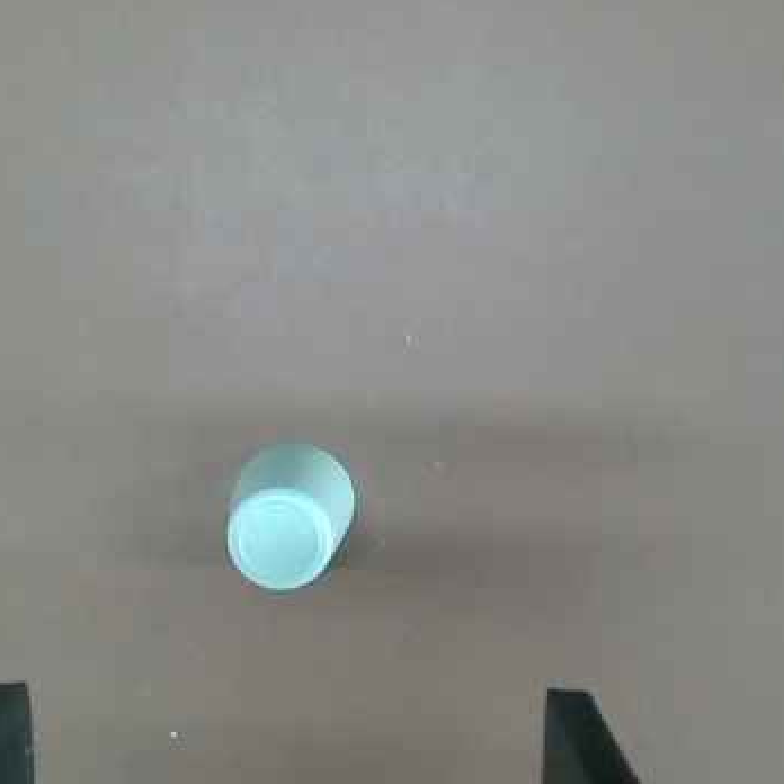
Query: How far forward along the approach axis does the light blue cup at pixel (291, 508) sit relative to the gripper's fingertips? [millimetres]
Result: 284 mm
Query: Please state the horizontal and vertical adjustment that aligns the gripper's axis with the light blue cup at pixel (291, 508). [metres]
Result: 0.019 m left; 0.032 m down
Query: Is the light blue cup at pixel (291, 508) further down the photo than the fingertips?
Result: no
